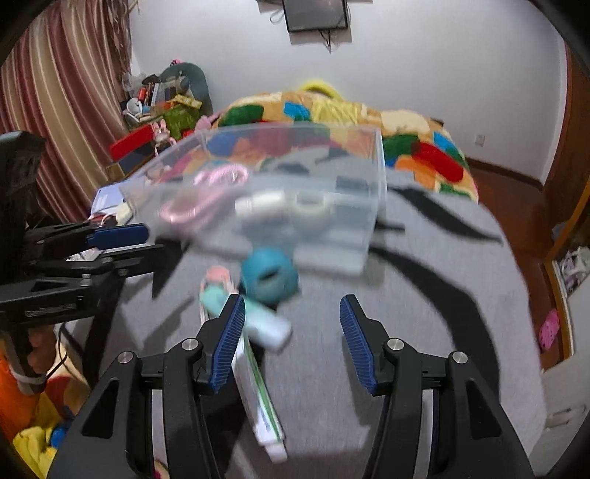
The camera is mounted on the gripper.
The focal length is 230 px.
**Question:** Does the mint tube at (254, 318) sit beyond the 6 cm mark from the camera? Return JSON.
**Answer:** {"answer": true}

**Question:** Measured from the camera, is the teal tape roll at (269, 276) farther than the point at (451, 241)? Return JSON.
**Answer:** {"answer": false}

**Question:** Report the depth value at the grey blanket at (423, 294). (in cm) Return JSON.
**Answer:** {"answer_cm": 15.1}

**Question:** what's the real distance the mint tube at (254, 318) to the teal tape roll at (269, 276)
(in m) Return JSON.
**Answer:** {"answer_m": 0.030}

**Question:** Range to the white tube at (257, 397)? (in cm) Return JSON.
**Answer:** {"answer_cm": 10.4}

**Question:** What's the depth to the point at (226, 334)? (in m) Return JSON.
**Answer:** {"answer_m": 0.085}

